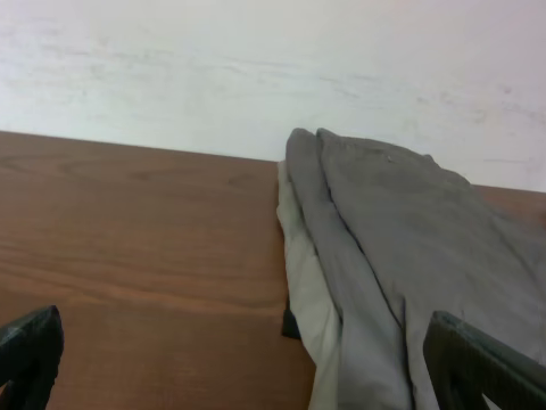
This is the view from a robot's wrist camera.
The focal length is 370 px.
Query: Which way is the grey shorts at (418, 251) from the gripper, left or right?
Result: That's right.
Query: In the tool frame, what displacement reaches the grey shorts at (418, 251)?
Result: Move 0.156 meters right, 0.105 meters down and 0.213 meters forward.
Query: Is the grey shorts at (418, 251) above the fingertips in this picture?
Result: Yes.
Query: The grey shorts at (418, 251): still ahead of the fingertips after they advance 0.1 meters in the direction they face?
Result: yes
